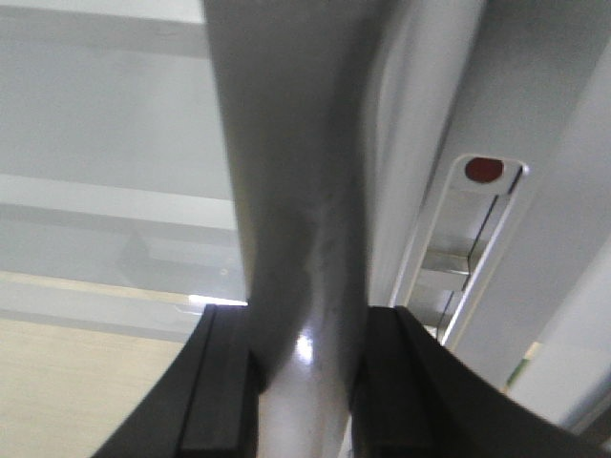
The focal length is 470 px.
(1) How far back from the lens is the spot at (407, 125)? Answer in a sentence.
Solution: The spot at (407, 125) sits 6.2 inches from the camera.
(2) Estimate how far from the lens the spot at (419, 86) is. Answer in a sentence.
Solution: The camera is separated from the spot at (419, 86) by 5.7 inches.
(3) Estimate the true distance between the spot at (407, 125) and the spot at (419, 86). Answer in a sentence.
Solution: distance from the spot at (407, 125) to the spot at (419, 86) is roughly 0.6 inches
(4) Quick one: depth of the spot at (488, 80)? Answer in a sentence.
Solution: The z-distance from the camera to the spot at (488, 80) is 5.9 inches.
(5) Measure how far the spot at (20, 343) and the spot at (496, 356) are from each other. Answer in a sentence.
Solution: Measured point to point, the spot at (20, 343) and the spot at (496, 356) are 10.3 inches apart.
(6) Compute the depth of the spot at (20, 343) in camera coordinates. Answer in a sentence.
Solution: From where the picture was taken, the spot at (20, 343) is about 10.9 inches away.
(7) Give me the depth of the spot at (496, 356). Answer in a sentence.
Solution: The spot at (496, 356) has a depth from the camera of 8.9 inches.
